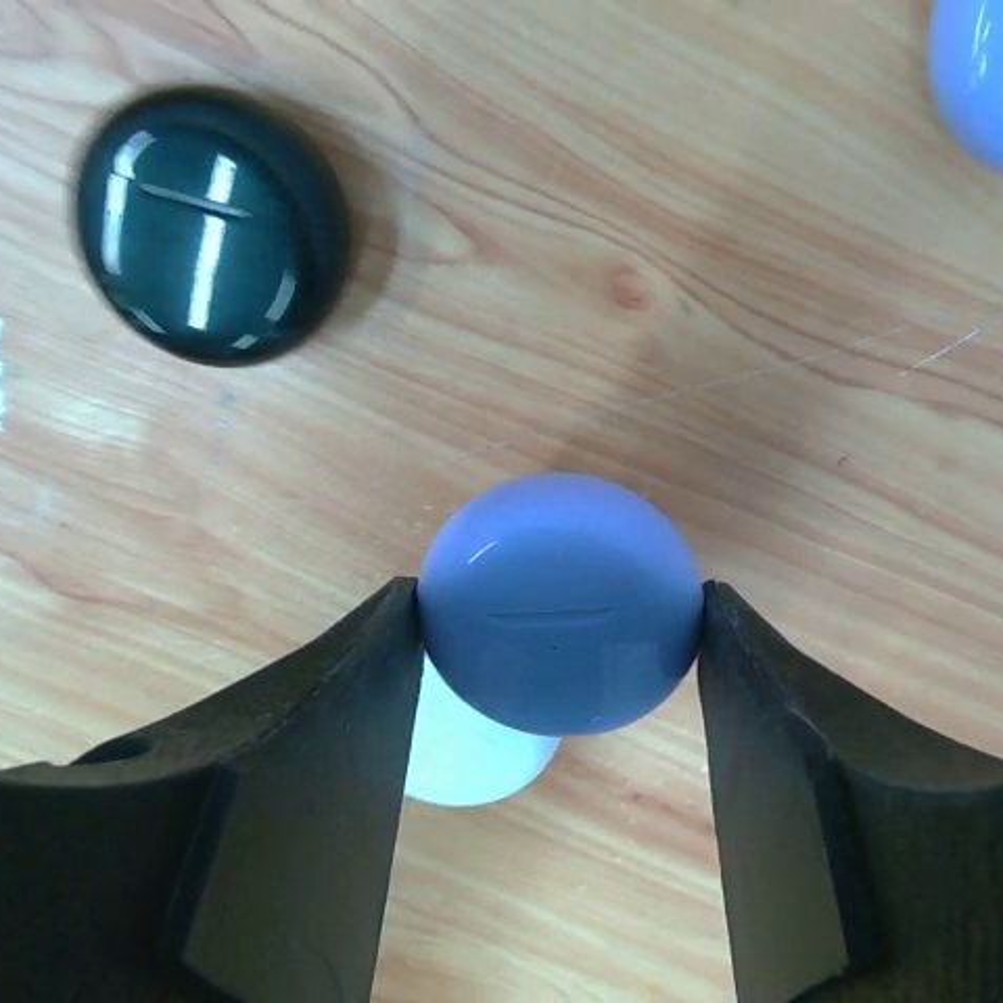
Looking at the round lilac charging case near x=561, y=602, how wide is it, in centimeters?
4.6 cm.
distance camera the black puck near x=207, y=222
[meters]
0.138 m.
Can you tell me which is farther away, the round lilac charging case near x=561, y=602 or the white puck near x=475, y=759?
The white puck.
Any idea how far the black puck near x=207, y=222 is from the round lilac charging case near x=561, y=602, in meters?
0.089 m.
